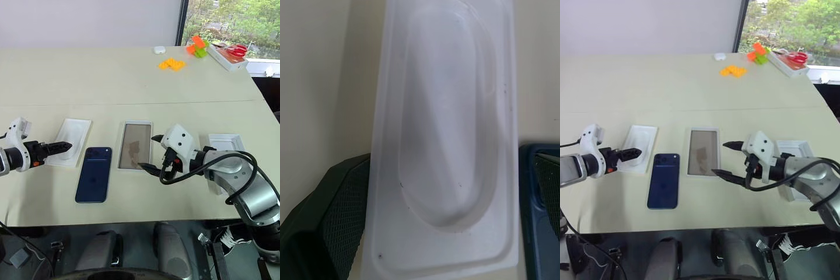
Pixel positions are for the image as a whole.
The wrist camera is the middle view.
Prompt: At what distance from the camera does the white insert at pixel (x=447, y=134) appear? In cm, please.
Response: The depth is 12.0 centimeters.

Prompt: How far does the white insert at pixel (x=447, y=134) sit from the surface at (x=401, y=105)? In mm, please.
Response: Straight line: 29 millimeters.

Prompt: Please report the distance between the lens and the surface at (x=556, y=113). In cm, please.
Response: I'd estimate 17.8 centimeters.

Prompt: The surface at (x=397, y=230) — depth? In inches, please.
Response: 3.6 inches, roughly.

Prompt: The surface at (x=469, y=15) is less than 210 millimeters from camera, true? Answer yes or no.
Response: yes

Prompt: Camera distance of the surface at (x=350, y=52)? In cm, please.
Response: It's 10.8 centimeters away.

